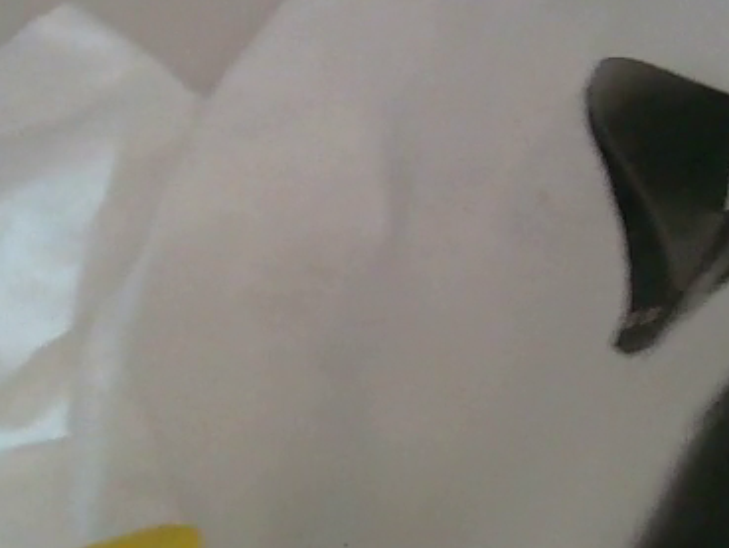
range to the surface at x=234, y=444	156 millimeters
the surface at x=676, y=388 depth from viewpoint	171 millimeters
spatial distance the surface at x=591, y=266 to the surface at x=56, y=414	116 millimeters
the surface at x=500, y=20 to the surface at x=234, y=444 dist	118 millimeters
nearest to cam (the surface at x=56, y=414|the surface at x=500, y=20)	the surface at x=56, y=414
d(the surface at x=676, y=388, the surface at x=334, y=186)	90 millimeters
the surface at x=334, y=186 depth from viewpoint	172 millimeters
